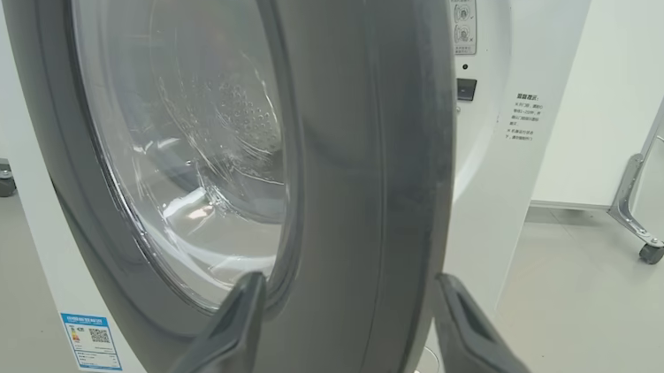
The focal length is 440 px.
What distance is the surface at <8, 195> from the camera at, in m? 1.183 metres
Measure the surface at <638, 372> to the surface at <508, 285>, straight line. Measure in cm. 28.9 centimetres
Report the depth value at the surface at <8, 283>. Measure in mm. 843 millimetres
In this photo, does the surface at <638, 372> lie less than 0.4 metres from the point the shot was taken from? No
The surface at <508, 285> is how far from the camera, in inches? 36.9 inches
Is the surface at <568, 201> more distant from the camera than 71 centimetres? Yes
